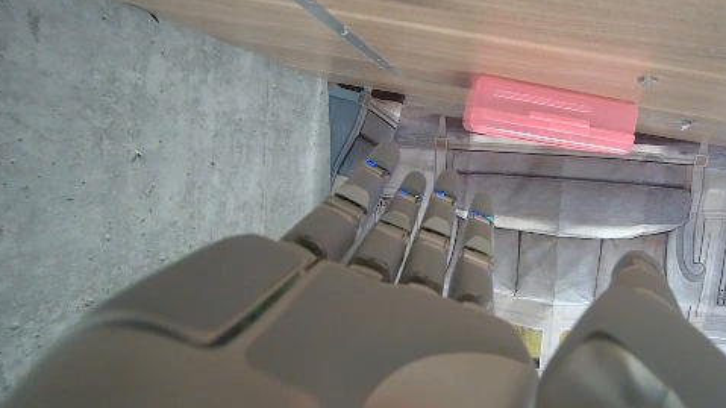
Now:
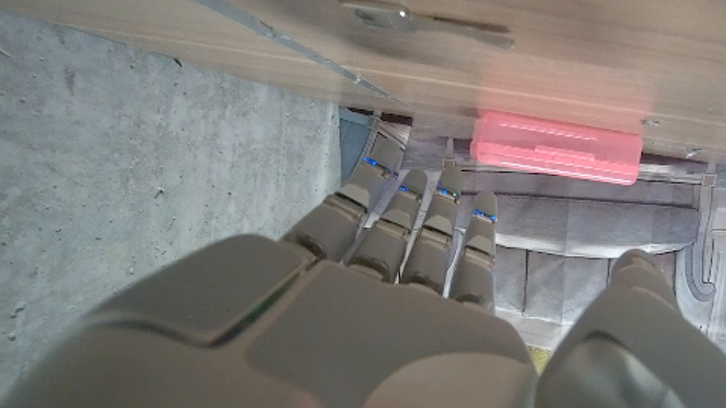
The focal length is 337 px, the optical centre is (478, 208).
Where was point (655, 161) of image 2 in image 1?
[648, 141]
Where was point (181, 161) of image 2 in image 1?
[160, 125]
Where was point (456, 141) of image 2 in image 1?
[449, 119]
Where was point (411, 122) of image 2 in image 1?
[403, 99]
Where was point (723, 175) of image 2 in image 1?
[715, 155]
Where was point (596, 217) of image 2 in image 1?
[589, 197]
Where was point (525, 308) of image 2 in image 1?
[517, 289]
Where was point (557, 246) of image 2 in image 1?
[549, 226]
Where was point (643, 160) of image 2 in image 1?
[637, 138]
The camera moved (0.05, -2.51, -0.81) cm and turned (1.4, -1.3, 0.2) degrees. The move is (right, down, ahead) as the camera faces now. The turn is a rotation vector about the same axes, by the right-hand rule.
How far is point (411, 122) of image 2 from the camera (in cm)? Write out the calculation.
Same point in image 1: (403, 99)
Lens distortion: small, but non-square pixels can throw off triangulation
Estimated depth ≈ 77.7 cm
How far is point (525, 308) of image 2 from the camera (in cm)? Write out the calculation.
Same point in image 1: (517, 289)
Lens distortion: small, but non-square pixels can throw off triangulation
Estimated depth ≈ 82.8 cm
